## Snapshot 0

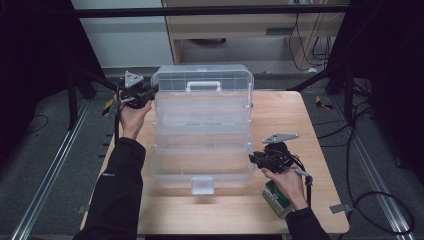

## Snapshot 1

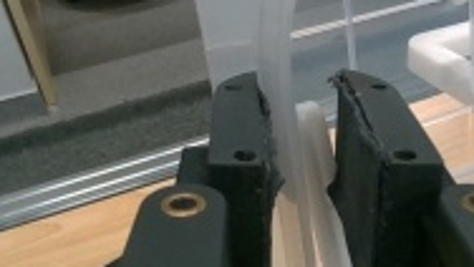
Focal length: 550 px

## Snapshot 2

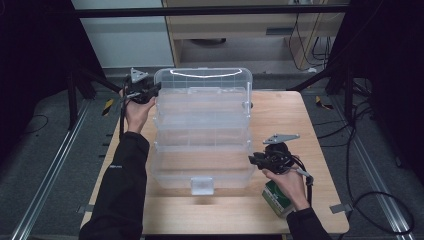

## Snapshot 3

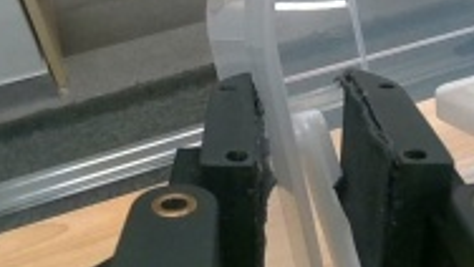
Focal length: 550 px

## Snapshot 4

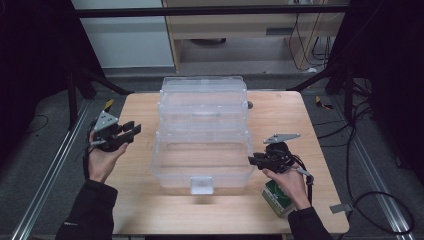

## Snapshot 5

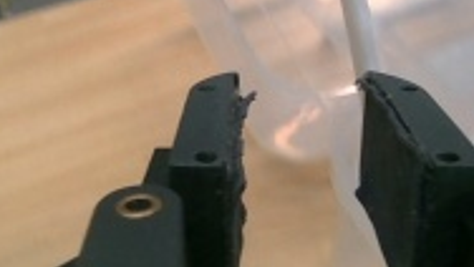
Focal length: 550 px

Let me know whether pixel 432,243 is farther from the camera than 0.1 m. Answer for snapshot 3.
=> Nope.
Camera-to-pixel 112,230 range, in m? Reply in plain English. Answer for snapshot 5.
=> Somewhere near 0.07 m.
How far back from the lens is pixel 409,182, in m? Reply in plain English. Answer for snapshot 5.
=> I'd say 0.08 m.
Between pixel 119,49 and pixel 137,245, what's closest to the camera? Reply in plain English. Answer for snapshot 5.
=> Pixel 137,245 sits closer.
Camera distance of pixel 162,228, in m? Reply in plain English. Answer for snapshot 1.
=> That's 0.07 m.
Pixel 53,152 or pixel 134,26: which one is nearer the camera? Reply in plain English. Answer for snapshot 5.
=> The closer one is pixel 53,152.
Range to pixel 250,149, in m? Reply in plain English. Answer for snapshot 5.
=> Its depth is about 0.34 m.
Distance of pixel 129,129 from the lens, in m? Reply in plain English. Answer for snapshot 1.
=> Around 1.34 m.
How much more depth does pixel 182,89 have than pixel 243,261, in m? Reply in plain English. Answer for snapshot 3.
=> 1.28 m farther.
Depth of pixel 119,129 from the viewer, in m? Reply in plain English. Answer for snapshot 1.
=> I'd say 1.34 m.
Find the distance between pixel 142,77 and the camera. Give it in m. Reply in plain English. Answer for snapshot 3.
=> Maybe 1.41 m.
